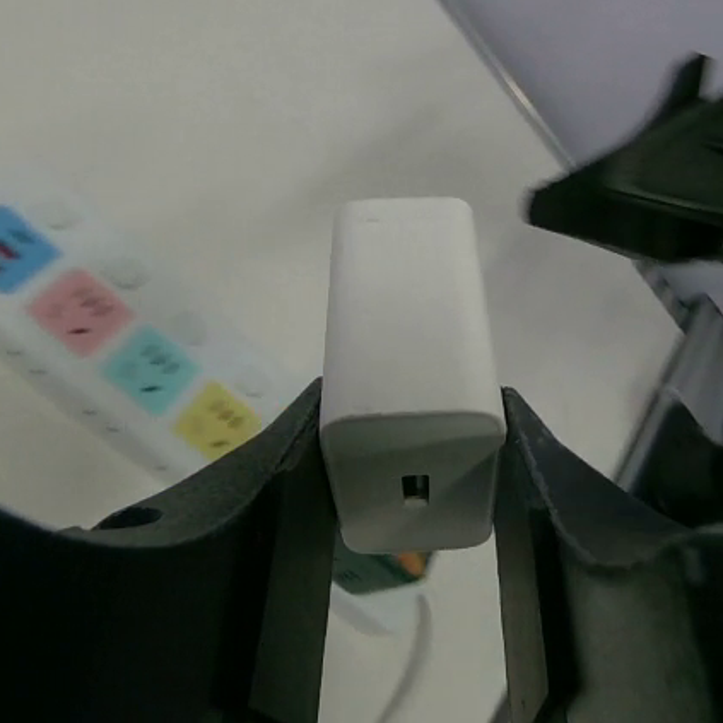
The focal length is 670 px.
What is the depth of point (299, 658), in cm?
9.9
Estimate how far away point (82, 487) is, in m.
0.310
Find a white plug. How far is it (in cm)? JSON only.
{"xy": [412, 421], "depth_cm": 11.1}
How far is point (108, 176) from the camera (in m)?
0.376
